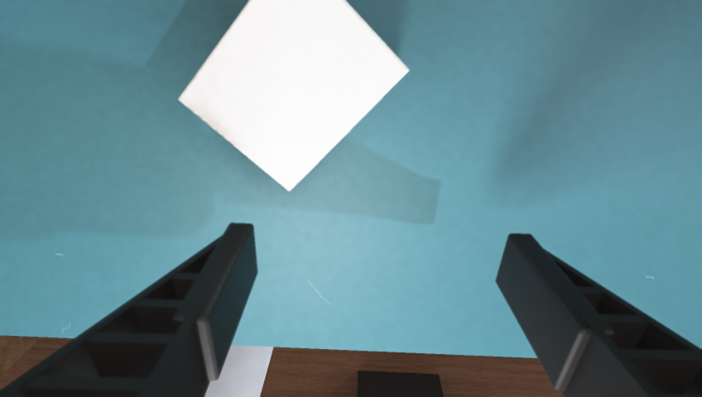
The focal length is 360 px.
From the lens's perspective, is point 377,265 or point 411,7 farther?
point 377,265

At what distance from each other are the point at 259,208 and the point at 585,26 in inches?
4.33

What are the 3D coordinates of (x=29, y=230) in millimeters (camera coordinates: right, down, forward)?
(-117, 12, 131)

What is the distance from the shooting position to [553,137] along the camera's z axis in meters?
0.109

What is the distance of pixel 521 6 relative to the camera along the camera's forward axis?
0.094 metres

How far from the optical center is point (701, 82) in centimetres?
10.1

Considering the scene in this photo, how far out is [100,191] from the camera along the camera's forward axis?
0.401 feet

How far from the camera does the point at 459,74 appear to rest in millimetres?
102

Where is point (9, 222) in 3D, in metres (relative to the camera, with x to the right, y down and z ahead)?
(-0.123, 0.009, 0.129)

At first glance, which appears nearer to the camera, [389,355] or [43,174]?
[43,174]

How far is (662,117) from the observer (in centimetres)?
10.5

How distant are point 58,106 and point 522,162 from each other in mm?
145

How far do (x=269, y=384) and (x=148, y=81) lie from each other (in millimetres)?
1696

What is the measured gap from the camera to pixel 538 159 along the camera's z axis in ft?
0.368

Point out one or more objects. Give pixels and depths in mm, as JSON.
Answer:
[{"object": "block", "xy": [292, 82], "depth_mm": 77}]

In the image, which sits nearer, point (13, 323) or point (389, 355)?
point (13, 323)

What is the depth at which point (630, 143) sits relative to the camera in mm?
109

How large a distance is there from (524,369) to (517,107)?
5.469 feet
